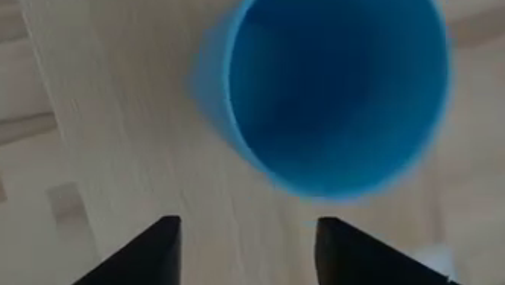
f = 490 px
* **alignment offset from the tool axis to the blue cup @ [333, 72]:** 4.4cm to the right, 1.8cm up
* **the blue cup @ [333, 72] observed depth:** 21.1cm
